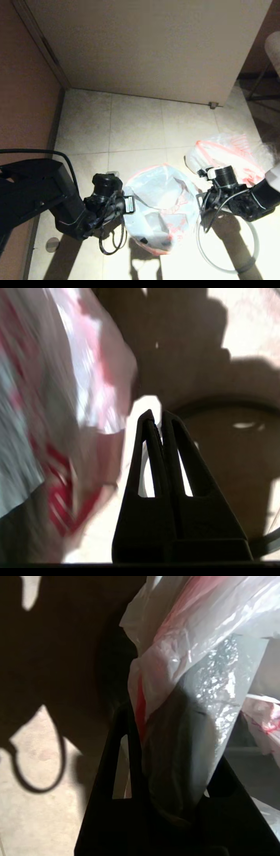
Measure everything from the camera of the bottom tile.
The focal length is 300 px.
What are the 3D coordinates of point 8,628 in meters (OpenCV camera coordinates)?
(-0.134, -0.088, 0.292)

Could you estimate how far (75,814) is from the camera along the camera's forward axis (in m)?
0.37

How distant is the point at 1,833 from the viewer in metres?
0.35

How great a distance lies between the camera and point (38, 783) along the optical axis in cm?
34.6

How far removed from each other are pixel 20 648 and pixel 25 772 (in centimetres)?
14.2

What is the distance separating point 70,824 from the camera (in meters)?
0.38

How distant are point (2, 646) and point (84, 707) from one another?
107mm

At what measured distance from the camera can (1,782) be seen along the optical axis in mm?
331

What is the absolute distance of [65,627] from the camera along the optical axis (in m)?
0.31

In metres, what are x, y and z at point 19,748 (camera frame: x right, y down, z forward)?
(-0.138, 0.036, 0.327)

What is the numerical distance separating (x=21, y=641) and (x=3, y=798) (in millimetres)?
182

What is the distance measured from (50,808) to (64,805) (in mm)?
17

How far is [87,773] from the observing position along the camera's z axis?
36.3cm

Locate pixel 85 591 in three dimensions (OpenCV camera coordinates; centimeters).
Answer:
(-5.8, -13.0, 30.7)

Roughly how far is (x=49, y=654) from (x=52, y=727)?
8.2 centimetres

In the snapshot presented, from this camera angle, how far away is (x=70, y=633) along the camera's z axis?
313 mm

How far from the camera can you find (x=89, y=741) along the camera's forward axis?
0.35 meters

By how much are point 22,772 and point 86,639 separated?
0.554 feet
